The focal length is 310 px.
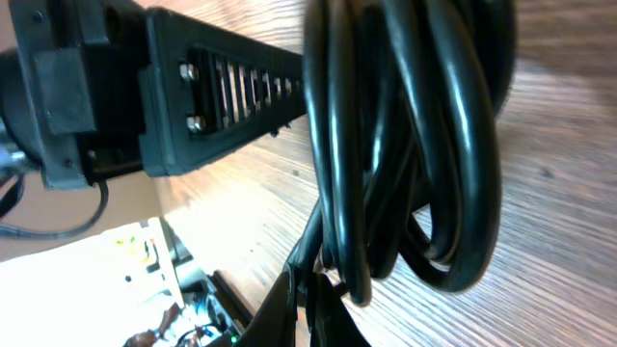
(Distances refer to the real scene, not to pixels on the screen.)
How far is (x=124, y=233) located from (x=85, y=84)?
7.669 ft

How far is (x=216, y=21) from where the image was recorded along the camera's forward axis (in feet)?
0.860

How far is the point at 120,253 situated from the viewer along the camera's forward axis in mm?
2168

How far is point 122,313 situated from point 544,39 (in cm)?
282.6

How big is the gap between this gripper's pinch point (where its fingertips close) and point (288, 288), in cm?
1.7

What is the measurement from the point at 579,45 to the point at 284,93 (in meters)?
0.100

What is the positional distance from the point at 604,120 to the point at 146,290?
2.677m

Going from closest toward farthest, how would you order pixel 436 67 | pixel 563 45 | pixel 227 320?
pixel 436 67
pixel 563 45
pixel 227 320

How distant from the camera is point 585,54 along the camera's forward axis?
88 mm

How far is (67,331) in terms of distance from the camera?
2.109m

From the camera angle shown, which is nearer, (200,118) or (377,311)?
(200,118)

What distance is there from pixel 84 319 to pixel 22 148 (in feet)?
8.793

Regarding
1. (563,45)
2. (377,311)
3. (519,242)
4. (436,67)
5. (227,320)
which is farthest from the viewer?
(227,320)

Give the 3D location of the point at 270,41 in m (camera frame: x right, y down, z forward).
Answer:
(-0.023, -0.088, 0.209)

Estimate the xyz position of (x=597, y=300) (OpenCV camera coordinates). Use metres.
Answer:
(0.097, 0.042, 0.103)

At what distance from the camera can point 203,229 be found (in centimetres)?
51.6

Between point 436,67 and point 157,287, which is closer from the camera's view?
point 436,67

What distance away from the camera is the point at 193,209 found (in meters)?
0.538

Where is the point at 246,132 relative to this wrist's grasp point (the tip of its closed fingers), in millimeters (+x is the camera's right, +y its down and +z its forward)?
(-25, -52, 39)

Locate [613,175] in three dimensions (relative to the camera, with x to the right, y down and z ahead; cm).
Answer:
(9.0, 0.1, 9.1)

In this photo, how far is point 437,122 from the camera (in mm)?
62

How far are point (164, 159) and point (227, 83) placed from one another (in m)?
0.040

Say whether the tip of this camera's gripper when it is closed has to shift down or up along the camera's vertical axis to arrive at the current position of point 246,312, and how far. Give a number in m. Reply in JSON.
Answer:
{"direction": "down", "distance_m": 0.166}

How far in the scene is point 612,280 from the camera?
98 mm

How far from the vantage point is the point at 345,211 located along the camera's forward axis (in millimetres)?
72

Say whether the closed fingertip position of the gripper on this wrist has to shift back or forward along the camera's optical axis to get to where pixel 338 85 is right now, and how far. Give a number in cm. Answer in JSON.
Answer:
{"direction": "back", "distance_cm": 2.7}

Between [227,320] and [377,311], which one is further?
[227,320]
